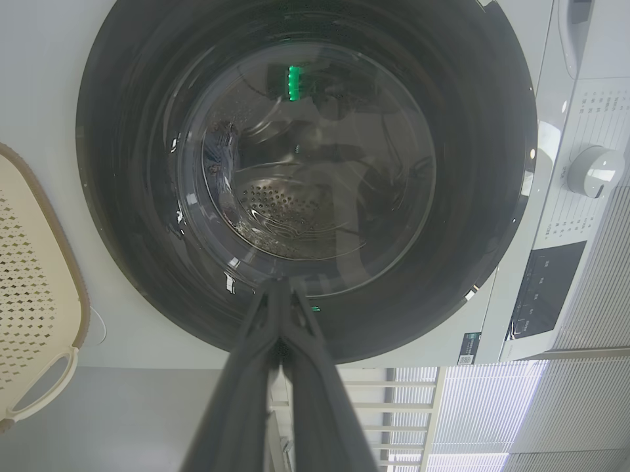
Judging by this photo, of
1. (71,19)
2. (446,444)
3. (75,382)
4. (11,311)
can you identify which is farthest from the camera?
(446,444)

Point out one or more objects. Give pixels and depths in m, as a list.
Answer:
- basket [59,243]: 0.406 m
- white knob [593,170]: 0.364 m
- door [131,216]: 0.362 m

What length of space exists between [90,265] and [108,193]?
15.2cm

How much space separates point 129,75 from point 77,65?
81 millimetres

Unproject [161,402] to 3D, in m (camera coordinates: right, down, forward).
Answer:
(-0.441, 0.485, 0.865)

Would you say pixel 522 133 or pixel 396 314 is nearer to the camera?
pixel 522 133

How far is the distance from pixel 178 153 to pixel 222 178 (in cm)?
5.8

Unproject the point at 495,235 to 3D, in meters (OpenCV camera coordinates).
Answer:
(0.199, 0.000, 0.364)

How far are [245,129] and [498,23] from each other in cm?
26.0

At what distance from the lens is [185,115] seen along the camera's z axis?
1.127 ft

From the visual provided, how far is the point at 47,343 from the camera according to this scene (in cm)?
40.4

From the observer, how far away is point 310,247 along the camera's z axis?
0.432 metres

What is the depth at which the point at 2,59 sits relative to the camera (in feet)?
1.055

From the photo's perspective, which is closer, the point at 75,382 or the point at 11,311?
the point at 11,311

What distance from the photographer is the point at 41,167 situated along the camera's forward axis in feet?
1.218

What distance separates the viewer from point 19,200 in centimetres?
37.2

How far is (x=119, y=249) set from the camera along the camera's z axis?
14.79 inches

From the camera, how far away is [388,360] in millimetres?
498
